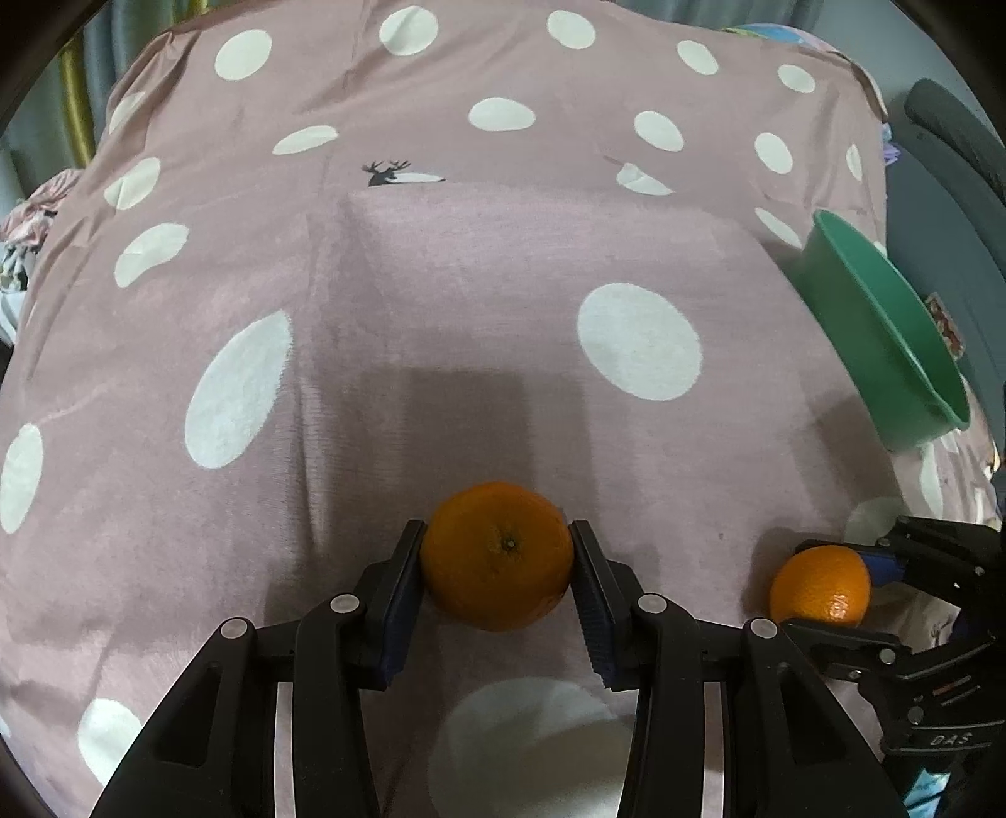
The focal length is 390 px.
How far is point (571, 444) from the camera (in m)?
0.155
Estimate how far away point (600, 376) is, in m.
0.173
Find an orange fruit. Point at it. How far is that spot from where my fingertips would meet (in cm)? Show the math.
Where the fingertips would meet: at (498, 531), depth ≈ 13.1 cm
Orange fruit: at (497, 546), depth ≈ 9.3 cm
Ahead = object depth − fingertip depth = 9.3 − 13.1 = -3.8 cm
Right of the fingertips ≈ 0.0 cm
Down from the fingertips ≈ -0.6 cm
Straight-line distance = √(ahead² + right² + down²) = √((-3.8)² + 0.0² + (-0.6)²) = 3.8 cm
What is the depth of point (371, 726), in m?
0.089
